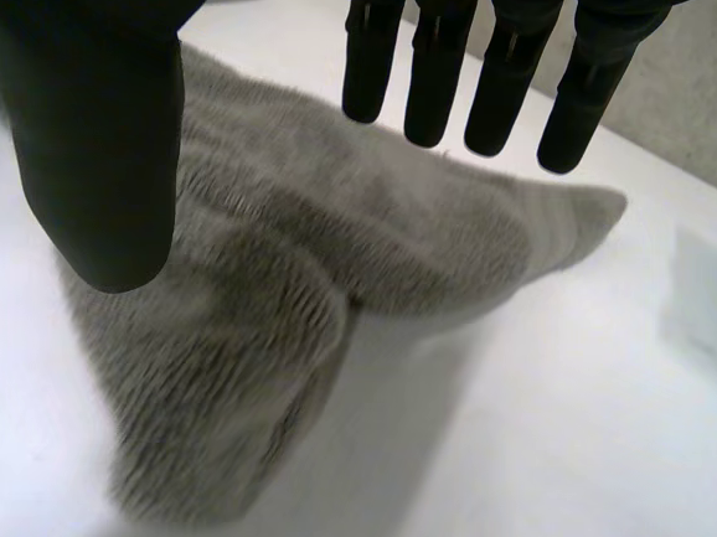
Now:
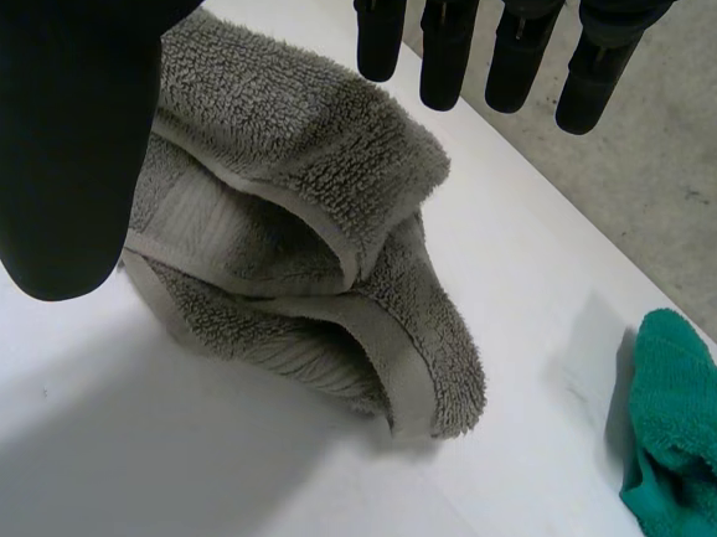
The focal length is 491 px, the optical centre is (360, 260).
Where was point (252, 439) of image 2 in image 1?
[408, 489]
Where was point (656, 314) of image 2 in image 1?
out of view
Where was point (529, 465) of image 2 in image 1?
[680, 438]
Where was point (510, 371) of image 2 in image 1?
[627, 341]
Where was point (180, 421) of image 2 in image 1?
[336, 490]
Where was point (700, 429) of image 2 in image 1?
out of view
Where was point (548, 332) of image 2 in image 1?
[651, 287]
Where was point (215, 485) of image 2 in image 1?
out of view
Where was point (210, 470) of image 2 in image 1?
[380, 534]
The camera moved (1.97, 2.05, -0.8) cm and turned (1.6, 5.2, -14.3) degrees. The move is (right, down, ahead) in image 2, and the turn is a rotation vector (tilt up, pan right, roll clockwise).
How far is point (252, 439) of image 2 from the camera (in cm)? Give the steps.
Match in image 1: (408, 489)
Lens distortion: small
With the camera's turn undone = (408, 489) rotated by (-1.6, -5.2, 14.3) degrees = (304, 505)
Shift in y = 505 - 439 = 66 px
Pixels from centre = 505 - 260 = 245 px
Depth = (focal length × move down - pixels from centre × move ahead) / shift = (491 × 2.05 - 245 × (-0.8)) / 66 = (1006.55 - (-196)) / 66 = 1202.55 / 66 = 18.2 cm
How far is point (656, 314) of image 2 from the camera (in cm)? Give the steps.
Match in image 1: out of view, so can't triangulate
Depth ≈ 41.8 cm
